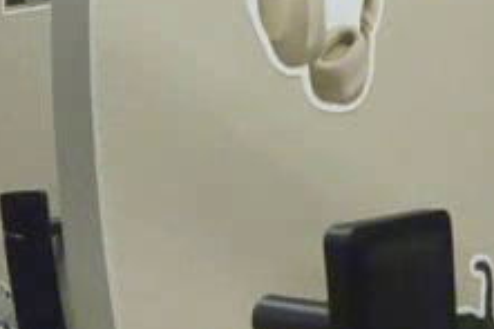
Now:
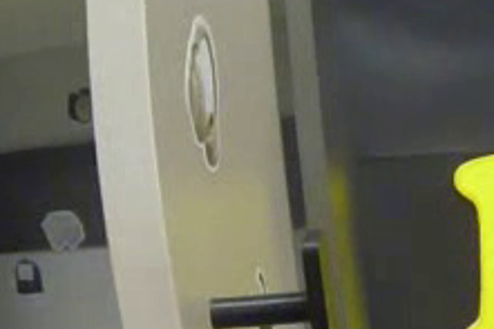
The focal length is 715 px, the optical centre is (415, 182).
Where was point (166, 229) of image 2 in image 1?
moved
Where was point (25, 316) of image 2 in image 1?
hidden
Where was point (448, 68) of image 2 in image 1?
out of view
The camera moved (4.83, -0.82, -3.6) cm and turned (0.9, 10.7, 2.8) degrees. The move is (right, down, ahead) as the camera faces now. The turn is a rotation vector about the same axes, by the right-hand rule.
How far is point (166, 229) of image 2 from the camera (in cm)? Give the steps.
Match in image 1: it moved, so can't triangulate
Estimated depth ≈ 7.2 cm
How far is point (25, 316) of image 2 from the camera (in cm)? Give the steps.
Match in image 1: hidden, so can't triangulate
Estimated depth ≈ 32.2 cm
